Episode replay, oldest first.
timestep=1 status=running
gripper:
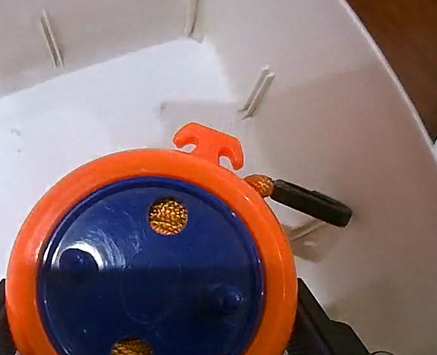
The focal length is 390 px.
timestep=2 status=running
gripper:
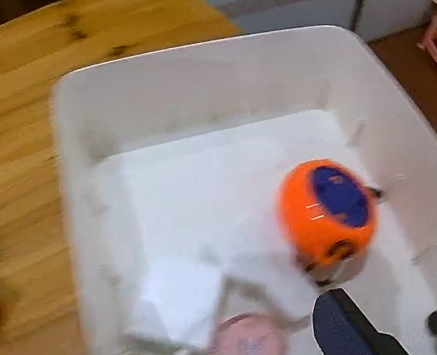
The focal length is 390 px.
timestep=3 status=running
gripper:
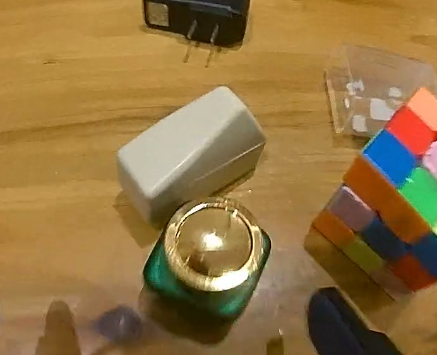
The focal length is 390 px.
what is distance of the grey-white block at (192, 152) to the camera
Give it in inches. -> 5.4 in
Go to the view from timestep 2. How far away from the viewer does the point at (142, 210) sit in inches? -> 11.7 in
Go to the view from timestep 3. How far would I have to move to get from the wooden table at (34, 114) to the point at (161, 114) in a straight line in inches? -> 2.7 in
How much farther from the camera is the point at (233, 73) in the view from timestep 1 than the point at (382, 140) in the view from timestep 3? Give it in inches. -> 2.0 in
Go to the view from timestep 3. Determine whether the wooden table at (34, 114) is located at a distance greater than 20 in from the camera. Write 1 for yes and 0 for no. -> 0
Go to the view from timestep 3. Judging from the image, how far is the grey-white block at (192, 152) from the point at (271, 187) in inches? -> 2.2 in
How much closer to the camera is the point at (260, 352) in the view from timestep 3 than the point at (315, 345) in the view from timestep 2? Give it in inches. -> 4.1 in
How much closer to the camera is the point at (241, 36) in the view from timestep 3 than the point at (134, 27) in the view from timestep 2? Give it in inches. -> 8.7 in
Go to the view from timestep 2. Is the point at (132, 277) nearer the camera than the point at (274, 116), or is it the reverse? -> the point at (132, 277)
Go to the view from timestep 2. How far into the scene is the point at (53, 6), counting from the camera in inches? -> 18.4 in
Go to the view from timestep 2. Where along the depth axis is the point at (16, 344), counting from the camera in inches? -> 9.2 in
